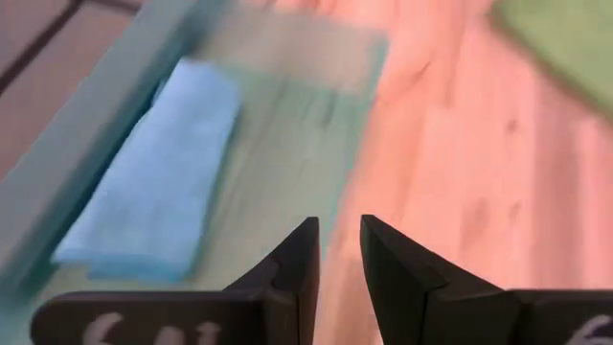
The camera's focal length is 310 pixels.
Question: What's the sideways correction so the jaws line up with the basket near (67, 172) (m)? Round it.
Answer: Roughly 0.17 meters left for the basket near (67, 172).

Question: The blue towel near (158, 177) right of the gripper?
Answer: Nope.

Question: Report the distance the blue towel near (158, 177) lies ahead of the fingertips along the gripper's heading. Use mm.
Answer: Something like 87 millimeters.

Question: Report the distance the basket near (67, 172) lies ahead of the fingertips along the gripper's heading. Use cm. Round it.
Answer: Estimated 10 centimeters.

